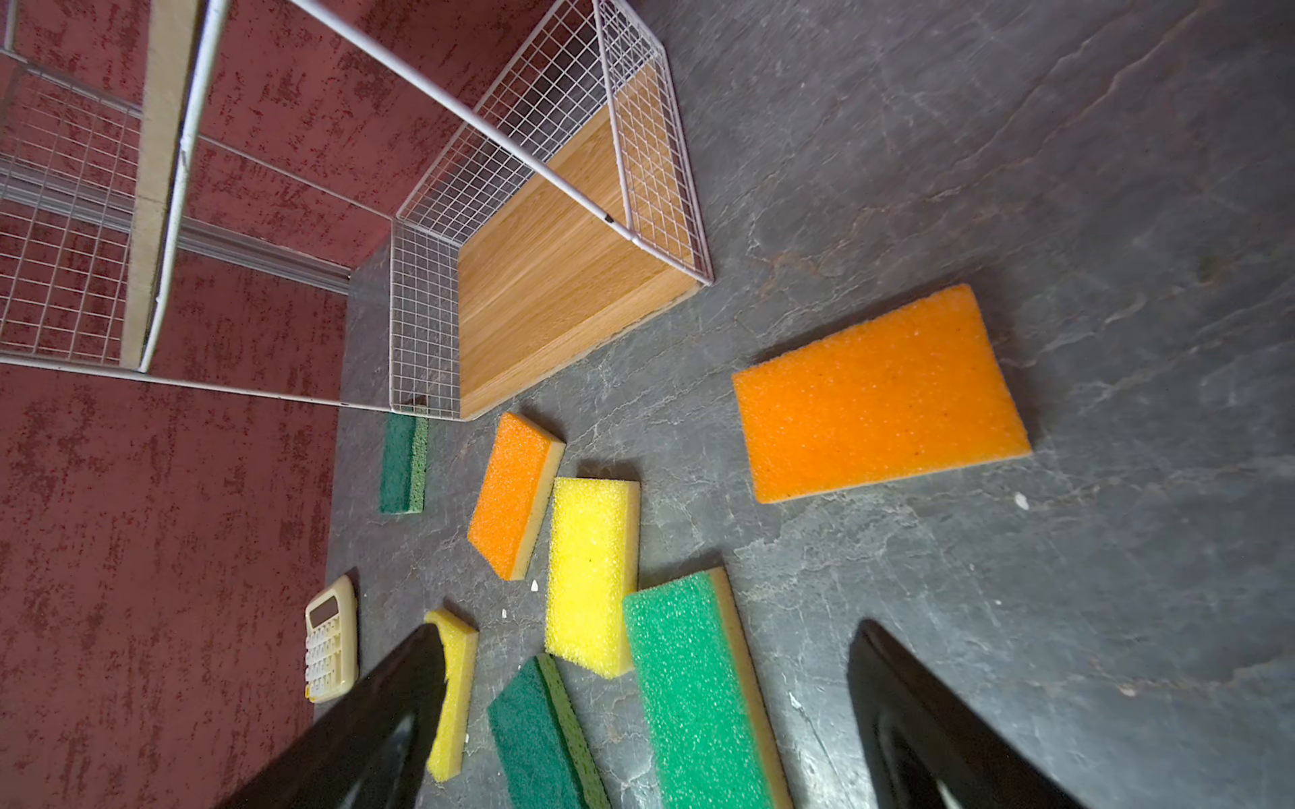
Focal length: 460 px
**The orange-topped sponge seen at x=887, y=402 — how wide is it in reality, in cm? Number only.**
6.8

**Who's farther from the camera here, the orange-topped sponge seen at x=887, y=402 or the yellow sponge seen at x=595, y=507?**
yellow sponge

